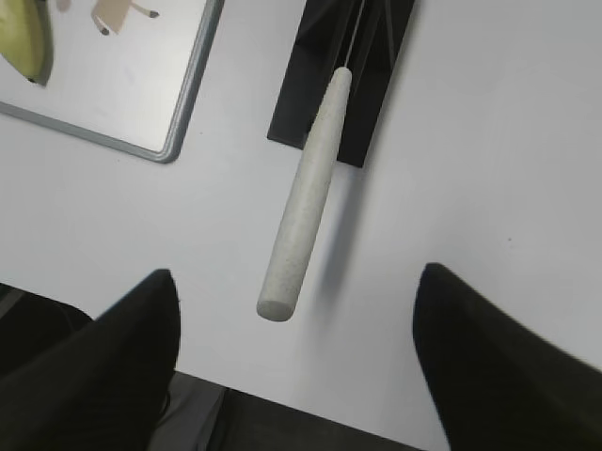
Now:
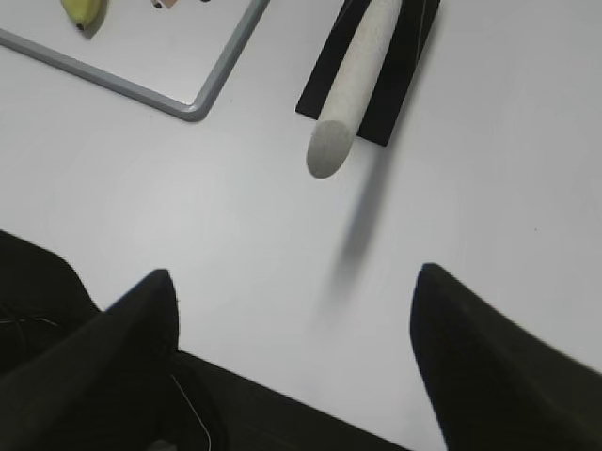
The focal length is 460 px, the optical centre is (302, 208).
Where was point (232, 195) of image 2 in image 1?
[216, 237]
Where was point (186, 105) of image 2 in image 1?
[156, 152]
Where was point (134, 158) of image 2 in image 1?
[119, 209]
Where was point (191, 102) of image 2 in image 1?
[160, 149]
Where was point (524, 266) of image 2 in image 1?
[495, 277]
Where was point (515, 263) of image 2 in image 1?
[487, 275]
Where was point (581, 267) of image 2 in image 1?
[552, 272]
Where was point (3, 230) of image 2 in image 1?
[22, 291]
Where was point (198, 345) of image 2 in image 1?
[205, 371]
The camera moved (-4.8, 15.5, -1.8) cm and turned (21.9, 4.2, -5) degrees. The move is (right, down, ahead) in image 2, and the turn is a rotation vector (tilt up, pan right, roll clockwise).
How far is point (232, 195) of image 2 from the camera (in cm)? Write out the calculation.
In image 1: (216, 237)
Lens distortion: small
Corrected for the turn = (216, 237) rotated by (-21.9, -4.2, 5) degrees = (158, 419)
Disparity in y = 419 - 195 = 224 px
Pixels from centre = 419 - 208 = 211 px
Depth = (focal length * move down - pixels from centre * move ahead) / disparity = (460 * 15.5 - 211 * (-1.8)) / 224 = (7130 - (-379.8)) / 224 = 7509.8 / 224 = 33.5 cm
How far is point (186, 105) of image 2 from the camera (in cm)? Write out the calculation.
In image 1: (156, 152)
Lens distortion: small
Corrected for the turn = (156, 152) rotated by (-21.9, -4.2, 5) degrees = (112, 317)
Disparity in y = 317 - 105 = 212 px
Pixels from centre = 317 - 208 = 109 px
Depth = (focal length * move down - pixels from centre * move ahead) / disparity = (460 * 15.5 - 109 * (-1.8)) / 212 = (7130 - (-196.2)) / 212 = 7326.2 / 212 = 34.6 cm
